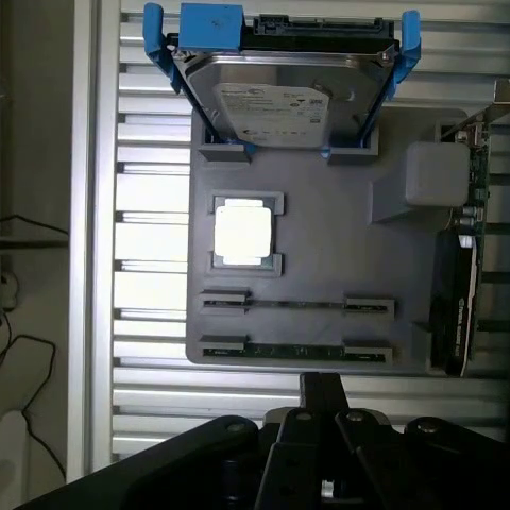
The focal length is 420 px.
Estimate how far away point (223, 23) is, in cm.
17.3
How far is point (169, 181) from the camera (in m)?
0.337
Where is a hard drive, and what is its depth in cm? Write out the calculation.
Pixel: (273, 82)
Endpoints: (166, 73), (401, 81)
Size in pixels = √((401 - 166)² + (81 - 73)²) = 235 px
Actual size ≈ 11.1 cm
Distance from the camera = focal length × actual size / size in pixels = 420 × 11.1 / 235 = 19.8 cm
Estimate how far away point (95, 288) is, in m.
0.348
